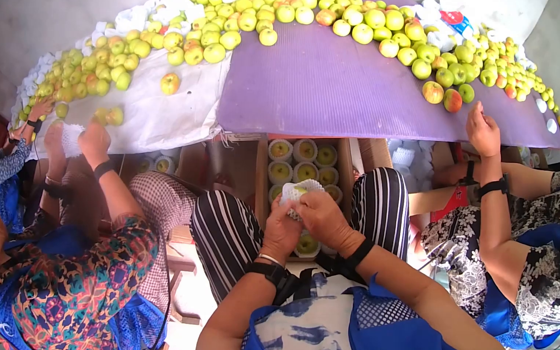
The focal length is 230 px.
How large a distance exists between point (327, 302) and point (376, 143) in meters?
0.566

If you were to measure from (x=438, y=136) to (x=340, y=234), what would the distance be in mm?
379

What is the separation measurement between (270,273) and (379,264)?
0.625 feet

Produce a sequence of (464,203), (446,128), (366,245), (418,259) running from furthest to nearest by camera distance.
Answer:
(418,259) > (464,203) > (446,128) > (366,245)

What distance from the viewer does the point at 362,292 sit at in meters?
0.292

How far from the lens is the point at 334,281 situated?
1.281 feet

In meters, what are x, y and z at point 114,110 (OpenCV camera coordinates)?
(-0.496, -0.189, 0.518)

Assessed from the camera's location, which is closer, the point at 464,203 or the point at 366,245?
the point at 366,245

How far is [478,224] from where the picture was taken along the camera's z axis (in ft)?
1.187

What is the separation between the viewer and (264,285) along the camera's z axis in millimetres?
352

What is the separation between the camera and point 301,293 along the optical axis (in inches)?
14.76

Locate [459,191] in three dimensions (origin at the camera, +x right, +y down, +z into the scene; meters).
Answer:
(0.666, 0.068, 0.634)

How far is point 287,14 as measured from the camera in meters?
0.607

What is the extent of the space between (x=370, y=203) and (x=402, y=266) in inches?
5.86

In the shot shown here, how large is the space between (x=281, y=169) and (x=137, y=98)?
21.29 inches

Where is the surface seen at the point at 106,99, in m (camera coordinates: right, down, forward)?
(-0.643, -0.273, 0.611)

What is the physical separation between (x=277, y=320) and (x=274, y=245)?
152mm

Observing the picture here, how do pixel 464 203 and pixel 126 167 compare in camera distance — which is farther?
pixel 126 167

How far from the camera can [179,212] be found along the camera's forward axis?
528 millimetres

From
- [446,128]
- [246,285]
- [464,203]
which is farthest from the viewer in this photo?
[464,203]

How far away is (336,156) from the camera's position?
31.37 inches

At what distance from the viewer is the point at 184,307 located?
761mm

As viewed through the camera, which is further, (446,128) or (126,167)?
(126,167)
